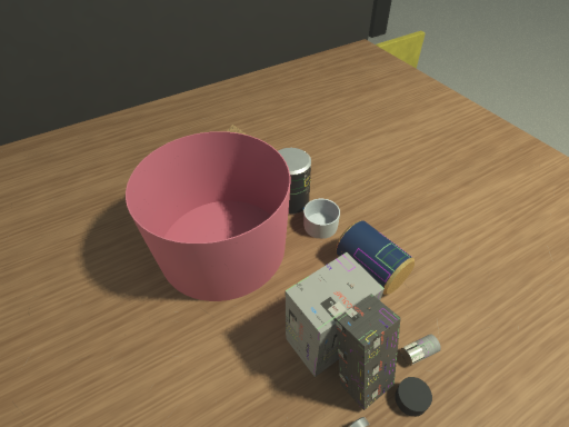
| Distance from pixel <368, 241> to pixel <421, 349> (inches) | 6.8 |
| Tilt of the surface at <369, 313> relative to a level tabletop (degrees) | 11 |
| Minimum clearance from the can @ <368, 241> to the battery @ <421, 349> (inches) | 3.2 |
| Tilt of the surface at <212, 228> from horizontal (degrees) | 0 |
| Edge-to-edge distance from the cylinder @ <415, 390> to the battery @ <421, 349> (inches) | 0.8 |
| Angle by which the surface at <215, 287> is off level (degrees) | 86 |
